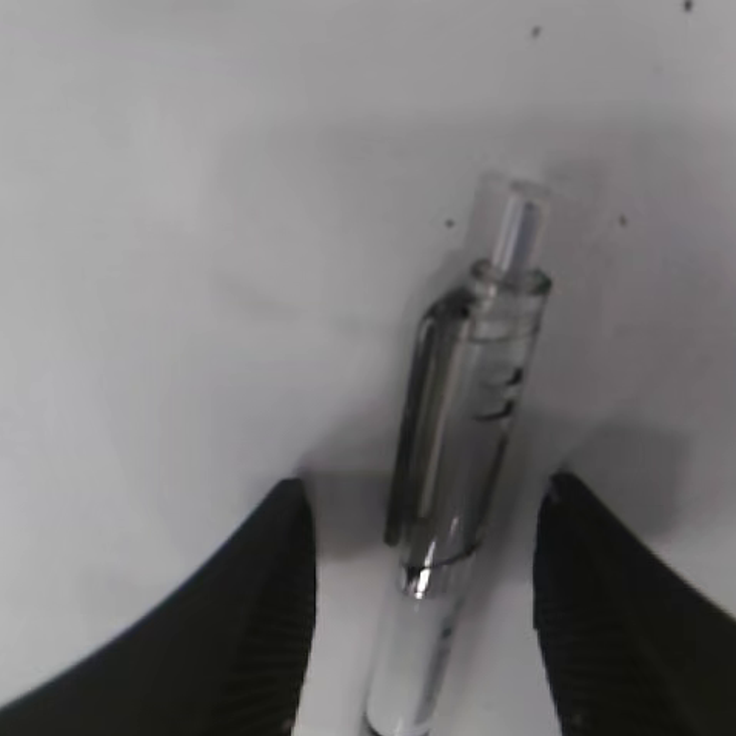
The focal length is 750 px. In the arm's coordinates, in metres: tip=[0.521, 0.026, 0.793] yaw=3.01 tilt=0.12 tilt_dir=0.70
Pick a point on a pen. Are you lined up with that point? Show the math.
Pen: at (464, 462)
Spot straight below the gripper: (421, 499)
Offset right in the picture ≈ 0.007 m
Offset up in the picture ≈ 0.015 m
Picture right, in the arm's axes = (cos(yaw), sin(yaw)) = (cos(3.01), sin(3.01)) = (-0.991, 0.131)
Picture up, in the arm's axes = (-sin(yaw), cos(yaw)) = (-0.131, -0.991)
Move = offset right · picture right + offset up · picture up = 0.007 · (-0.991, 0.131) + 0.015 · (-0.131, -0.991) = (-0.009, -0.014) m
Goal = tip + move = (0.521, 0.026) + (-0.009, -0.014) = (0.512, 0.012) m
Length of the move = √((-0.009)² + (-0.014)²) = 0.017 m
Lined up (within 0.02 m)? 0.017 < 0.02, so yes
